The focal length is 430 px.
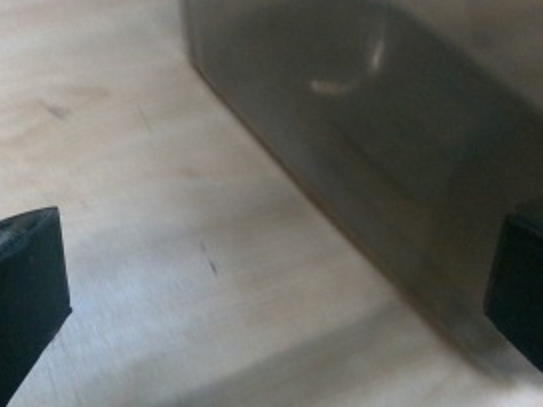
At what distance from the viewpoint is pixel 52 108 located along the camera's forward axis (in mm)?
166

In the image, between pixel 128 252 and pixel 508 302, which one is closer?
pixel 508 302

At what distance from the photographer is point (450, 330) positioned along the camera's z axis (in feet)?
0.472

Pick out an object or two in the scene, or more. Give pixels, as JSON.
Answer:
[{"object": "box wall", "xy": [434, 122]}]

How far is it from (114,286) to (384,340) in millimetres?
87

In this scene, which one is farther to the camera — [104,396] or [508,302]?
[104,396]

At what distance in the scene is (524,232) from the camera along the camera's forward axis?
0.086 meters

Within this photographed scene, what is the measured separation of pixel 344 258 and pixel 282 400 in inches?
2.03

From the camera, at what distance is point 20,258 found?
2.78 inches

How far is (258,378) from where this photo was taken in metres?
0.127

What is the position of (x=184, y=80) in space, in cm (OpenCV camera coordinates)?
(-3.8, -5.3, 18.4)

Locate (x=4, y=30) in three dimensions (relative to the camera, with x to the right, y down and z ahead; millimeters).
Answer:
(-119, -78, 184)

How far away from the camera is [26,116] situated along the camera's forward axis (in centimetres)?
16.2

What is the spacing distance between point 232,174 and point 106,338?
72mm

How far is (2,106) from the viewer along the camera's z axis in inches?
6.38

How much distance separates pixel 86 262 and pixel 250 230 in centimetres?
5.6

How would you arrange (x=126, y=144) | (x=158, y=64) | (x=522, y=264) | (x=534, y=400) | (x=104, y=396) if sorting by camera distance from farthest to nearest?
(x=158, y=64) > (x=126, y=144) > (x=534, y=400) > (x=104, y=396) > (x=522, y=264)

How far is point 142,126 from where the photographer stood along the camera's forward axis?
16.8cm
